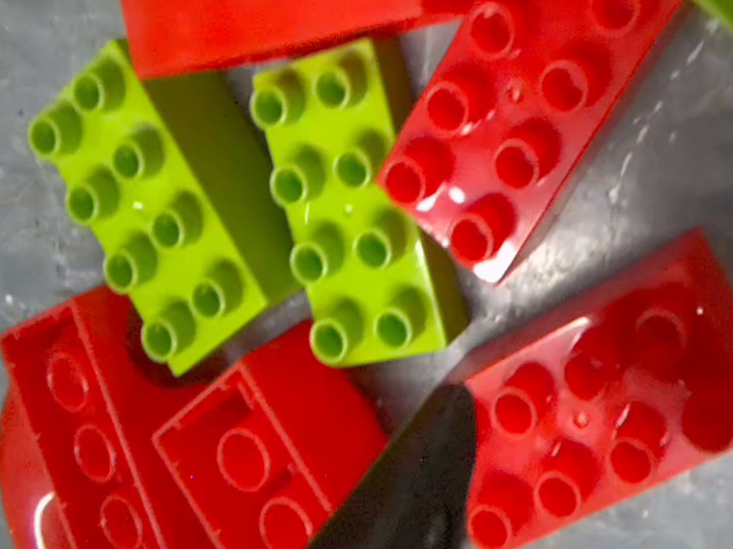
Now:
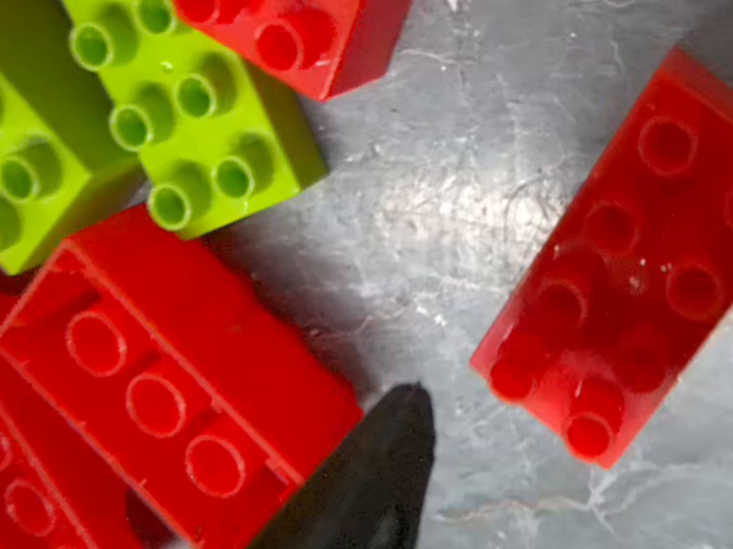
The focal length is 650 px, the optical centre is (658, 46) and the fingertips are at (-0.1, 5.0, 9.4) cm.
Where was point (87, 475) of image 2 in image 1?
out of view
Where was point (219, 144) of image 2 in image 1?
[382, 290]
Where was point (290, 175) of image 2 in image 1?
[440, 330]
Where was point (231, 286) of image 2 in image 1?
[365, 417]
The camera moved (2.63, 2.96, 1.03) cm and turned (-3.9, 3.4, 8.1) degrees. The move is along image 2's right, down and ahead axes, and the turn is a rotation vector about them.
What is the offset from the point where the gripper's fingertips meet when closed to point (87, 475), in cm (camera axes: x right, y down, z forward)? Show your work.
Match in image 1: out of view, so can't triangulate
Depth by eye ≈ 13.4 cm
Right of the camera ≈ -11.8 cm
Down from the camera ≈ 8.3 cm
Offset = (right, down, depth) − fingertips = (-11.8, 8.3, 13.4) − (-0.1, 5.0, 9.4) = (-11.7, 3.3, 4.0) cm
Between the fingers? no
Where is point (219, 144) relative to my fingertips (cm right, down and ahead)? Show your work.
Match in image 1: (382, 290)
Lens distortion: small
Corrected for the turn = (382, 290) rotated by (3.9, -3.4, -8.1) degrees = (378, 285)
Shift in x = 378 − 219 = 159 px
Pixels from centre = 378 − 658 = -280 px
Depth = (focal length × move right − pixels from centre × move ahead) ÷ shift = (650 × 2.63 − (-280) × 1.03) ÷ 159 = (1709.5 − (-288.4)) ÷ 159 = 1997.9 ÷ 159 = 12.6 cm
Right of the camera = (x − centre x) × depth ÷ focal length = (219 − 658) × 12.6 ÷ 650 = -8.5 cm
Down from the camera = (y − centre y) × depth ÷ focal length = (144 − 46) × 12.6 ÷ 650 = 1.9 cm
Offset = (right, down, depth) − fingertips = (-8.5, 1.9, 12.6) − (-0.1, 5.0, 9.4) = (-8.4, -3.1, 3.2) cm
Between the fingers? no
